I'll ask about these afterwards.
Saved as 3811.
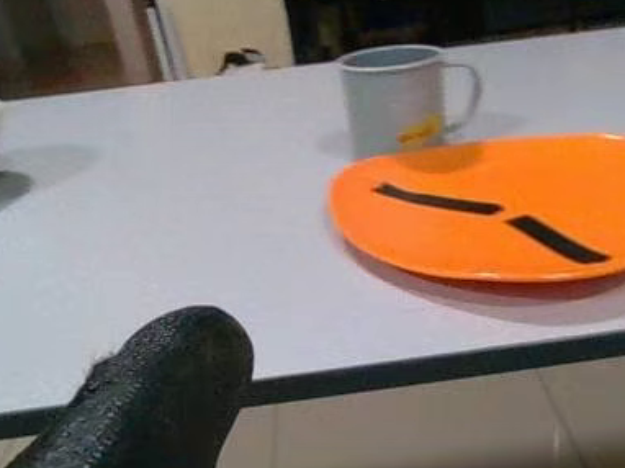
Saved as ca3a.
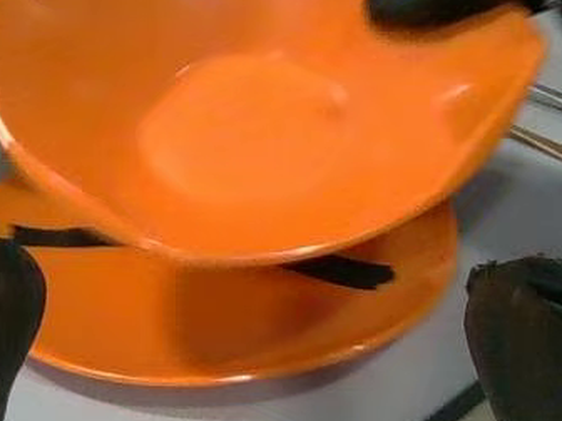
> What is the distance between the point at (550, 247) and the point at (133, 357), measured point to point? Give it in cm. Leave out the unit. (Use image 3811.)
31.5
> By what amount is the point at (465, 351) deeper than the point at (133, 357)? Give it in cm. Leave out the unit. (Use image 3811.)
21.4
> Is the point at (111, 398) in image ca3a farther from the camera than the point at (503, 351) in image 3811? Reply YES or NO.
NO
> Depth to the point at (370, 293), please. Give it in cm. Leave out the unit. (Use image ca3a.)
26.7
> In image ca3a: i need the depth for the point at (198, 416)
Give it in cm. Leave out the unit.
23.7
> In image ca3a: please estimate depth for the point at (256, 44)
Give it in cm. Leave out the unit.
31.2
